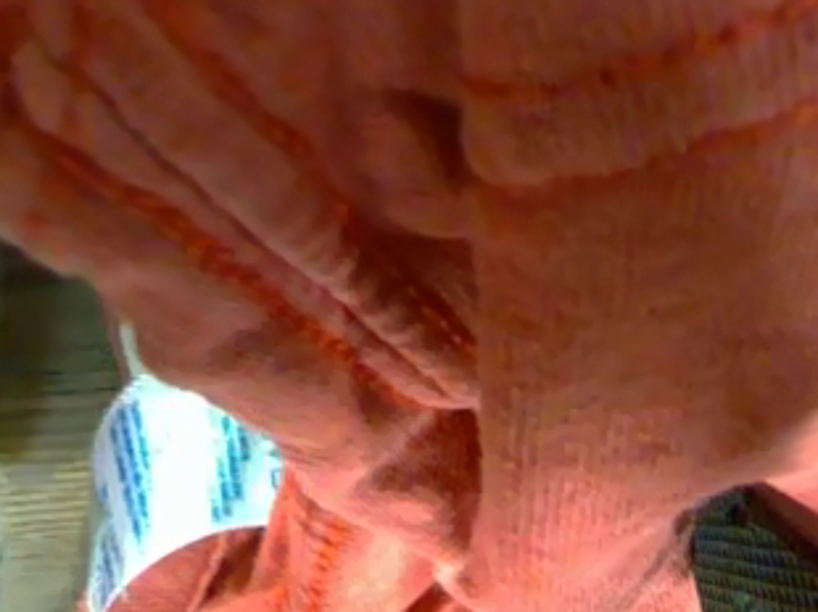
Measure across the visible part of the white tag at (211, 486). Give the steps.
Physical size ≈ 2.0 cm
Edge pixels: (97, 482), (276, 489)
Apparent size = sqrt((276 - 97)^2 + (489 - 482)^2) = 179 px
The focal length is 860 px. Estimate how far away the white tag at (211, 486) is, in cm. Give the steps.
Distance from the camera = focal length * physical size / apparent size = 860 * 2.0 / 179 = 9.6 cm
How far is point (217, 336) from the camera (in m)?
0.057
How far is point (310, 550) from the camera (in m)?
0.097
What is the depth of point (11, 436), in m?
0.099
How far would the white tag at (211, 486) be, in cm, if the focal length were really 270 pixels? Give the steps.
Distance from the camera = focal length * physical size / apparent size = 270 * 2.0 / 179 = 3.0 cm
